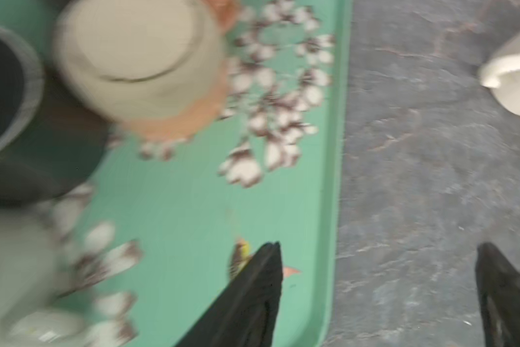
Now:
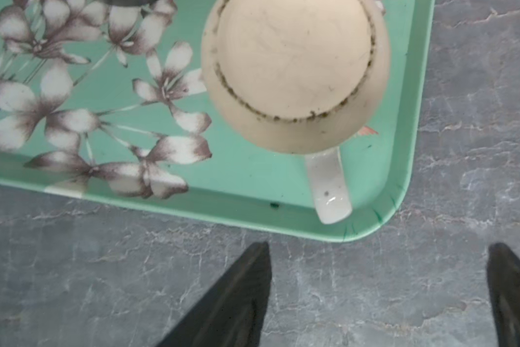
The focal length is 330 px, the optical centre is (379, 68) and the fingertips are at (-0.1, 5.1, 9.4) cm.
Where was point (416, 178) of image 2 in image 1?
[336, 305]
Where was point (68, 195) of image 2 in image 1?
out of view
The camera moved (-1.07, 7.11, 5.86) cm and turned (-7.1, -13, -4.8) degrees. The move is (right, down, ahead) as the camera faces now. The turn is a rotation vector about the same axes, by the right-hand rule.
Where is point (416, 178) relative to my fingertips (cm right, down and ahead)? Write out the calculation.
Match in image 1: (336, 305)
Lens distortion: small, but non-square pixels can throw off triangulation
Depth ≈ 22.8 cm
Right of the camera ≈ 2.6 cm
Down from the camera ≈ 7.1 cm
From the fingertips = (right, down, depth) − fingertips = (2.6, 7.1, 22.8) − (-0.1, 5.1, 9.4) = (2.7, 2.0, 13.4) cm
Would the fingertips close on that exact spot? no
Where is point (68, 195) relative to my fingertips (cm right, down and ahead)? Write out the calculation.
Match in image 1: out of view, so can't triangulate
Depth ≈ 17.9 cm
Right of the camera ≈ -16.9 cm
Down from the camera ≈ 6.4 cm
From the fingertips = (right, down, depth) − fingertips = (-16.9, 6.4, 17.9) − (-0.1, 5.1, 9.4) = (-16.8, 1.3, 8.5) cm
Would the fingertips close on that exact spot? no
